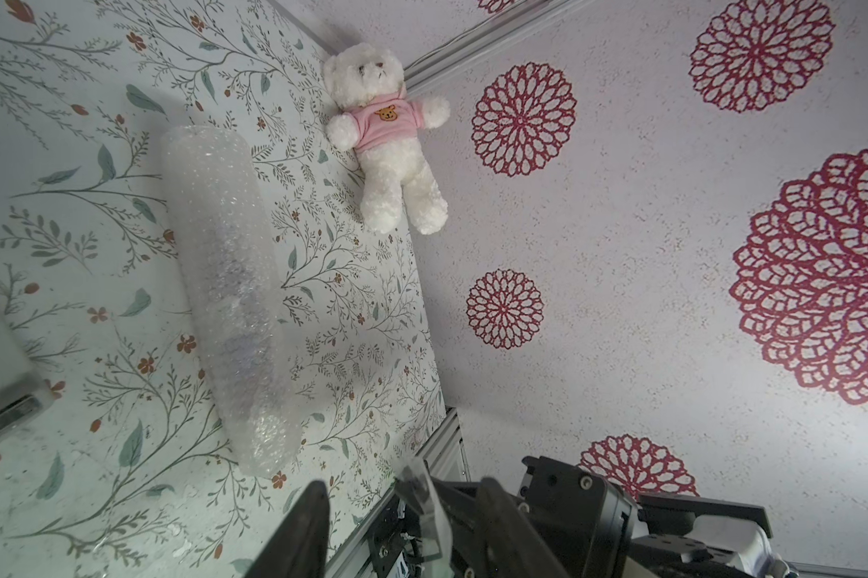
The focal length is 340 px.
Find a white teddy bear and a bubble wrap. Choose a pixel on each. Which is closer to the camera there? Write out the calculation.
White teddy bear: at (379, 123), depth ≈ 56.5 cm
Bubble wrap: at (216, 208), depth ≈ 29.4 cm
Depths: 29.4 < 56.5
Closer to the camera: bubble wrap
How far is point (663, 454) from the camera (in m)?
0.680
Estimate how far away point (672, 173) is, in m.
0.617
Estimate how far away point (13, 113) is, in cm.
22.8
